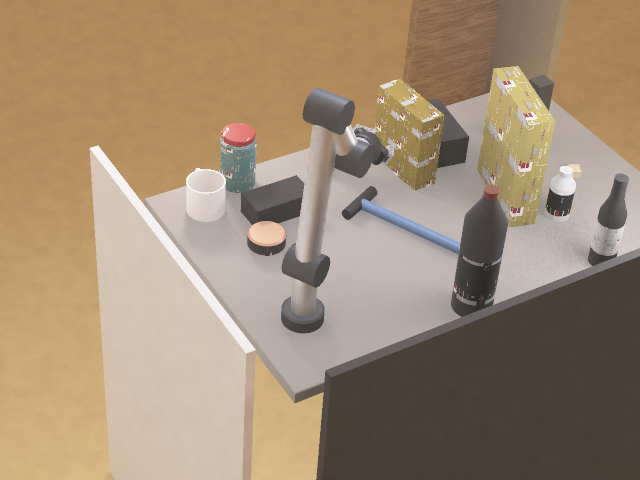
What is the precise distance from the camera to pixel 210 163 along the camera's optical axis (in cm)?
470.0

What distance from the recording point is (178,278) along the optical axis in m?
2.710

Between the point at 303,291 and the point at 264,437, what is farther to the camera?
the point at 264,437

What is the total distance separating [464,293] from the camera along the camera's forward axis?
283.2 centimetres

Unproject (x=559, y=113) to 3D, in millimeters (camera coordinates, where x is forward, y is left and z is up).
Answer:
(3472, -606, 320)

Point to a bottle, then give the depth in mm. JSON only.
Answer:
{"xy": [480, 254], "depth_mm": 2754}

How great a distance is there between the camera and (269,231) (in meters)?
2.996

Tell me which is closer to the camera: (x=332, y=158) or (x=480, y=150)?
(x=332, y=158)

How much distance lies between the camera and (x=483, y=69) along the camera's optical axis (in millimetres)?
5001

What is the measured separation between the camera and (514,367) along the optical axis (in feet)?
9.154

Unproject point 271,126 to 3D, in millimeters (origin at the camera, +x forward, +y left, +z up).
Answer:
(4887, 173, 404)

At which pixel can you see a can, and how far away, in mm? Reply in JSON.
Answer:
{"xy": [266, 238], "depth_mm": 2977}

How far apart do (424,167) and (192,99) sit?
78.29 inches

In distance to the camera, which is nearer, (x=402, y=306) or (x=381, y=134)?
(x=402, y=306)

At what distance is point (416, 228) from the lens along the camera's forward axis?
3053mm

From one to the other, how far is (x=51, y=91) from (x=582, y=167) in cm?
234.8

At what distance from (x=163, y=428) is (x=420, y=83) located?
2.142 metres

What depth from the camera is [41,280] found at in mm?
4199

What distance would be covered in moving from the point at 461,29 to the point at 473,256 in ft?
7.220
